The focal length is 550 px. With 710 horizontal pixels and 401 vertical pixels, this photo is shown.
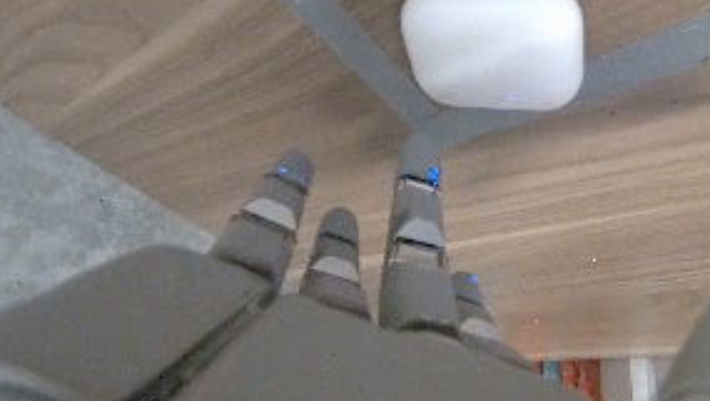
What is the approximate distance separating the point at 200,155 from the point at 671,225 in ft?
0.822

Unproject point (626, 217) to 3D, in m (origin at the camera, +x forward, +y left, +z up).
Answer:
(0.246, -0.131, -0.008)

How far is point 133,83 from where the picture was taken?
293mm

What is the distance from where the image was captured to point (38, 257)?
0.360m

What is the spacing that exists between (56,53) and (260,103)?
0.097 meters

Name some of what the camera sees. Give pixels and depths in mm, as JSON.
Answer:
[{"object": "case", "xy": [492, 41], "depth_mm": 168}]

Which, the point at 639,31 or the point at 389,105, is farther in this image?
the point at 389,105

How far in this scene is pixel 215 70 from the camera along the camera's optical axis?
10.33 inches

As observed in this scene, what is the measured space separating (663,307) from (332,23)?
9.55 inches

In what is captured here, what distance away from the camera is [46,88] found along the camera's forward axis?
1.061 feet

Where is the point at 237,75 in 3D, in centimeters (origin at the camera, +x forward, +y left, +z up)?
(26.0, 4.7, 5.0)

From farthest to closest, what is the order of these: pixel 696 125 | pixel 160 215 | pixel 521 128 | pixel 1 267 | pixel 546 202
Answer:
pixel 160 215 > pixel 1 267 > pixel 546 202 > pixel 521 128 > pixel 696 125

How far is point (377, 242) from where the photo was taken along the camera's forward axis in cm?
35.0

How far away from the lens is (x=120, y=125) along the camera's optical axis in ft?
1.088

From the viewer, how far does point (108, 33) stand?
26.8cm

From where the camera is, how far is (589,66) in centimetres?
18.4

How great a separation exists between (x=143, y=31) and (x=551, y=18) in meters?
0.175

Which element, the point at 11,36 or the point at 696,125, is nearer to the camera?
the point at 696,125
